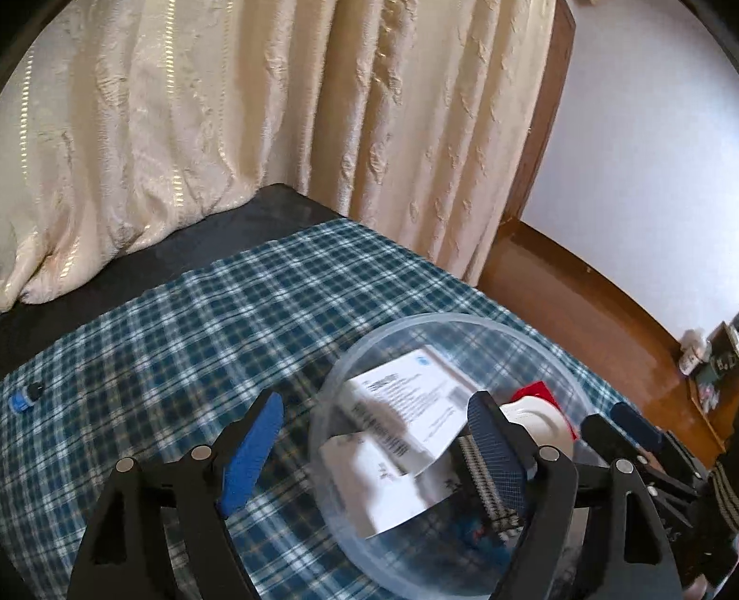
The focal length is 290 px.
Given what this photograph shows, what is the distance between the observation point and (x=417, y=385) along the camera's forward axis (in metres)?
0.171

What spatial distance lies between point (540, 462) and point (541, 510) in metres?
0.019

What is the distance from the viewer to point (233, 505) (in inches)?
2.28

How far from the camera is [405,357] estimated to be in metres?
0.195

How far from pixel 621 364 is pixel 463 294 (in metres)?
1.872

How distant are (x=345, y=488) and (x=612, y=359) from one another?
1997mm

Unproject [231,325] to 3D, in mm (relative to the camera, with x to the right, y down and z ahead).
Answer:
(-123, 22, 238)

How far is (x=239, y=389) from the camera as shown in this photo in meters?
0.195

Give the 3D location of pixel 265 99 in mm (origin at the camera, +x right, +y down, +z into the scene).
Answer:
(-148, -289, 327)

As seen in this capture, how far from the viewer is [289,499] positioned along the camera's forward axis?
14.3 cm

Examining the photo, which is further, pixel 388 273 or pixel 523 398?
pixel 388 273

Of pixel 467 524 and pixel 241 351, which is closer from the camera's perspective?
pixel 467 524

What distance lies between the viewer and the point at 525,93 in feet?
2.505

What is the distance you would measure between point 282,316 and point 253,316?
0.028m

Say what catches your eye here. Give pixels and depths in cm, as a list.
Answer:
- plaid cloth (184,326): 23.0 cm

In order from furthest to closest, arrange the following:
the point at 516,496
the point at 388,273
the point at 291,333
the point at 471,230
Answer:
the point at 471,230 → the point at 388,273 → the point at 291,333 → the point at 516,496

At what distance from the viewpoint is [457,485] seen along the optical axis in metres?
0.145

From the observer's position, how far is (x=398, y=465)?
137 mm
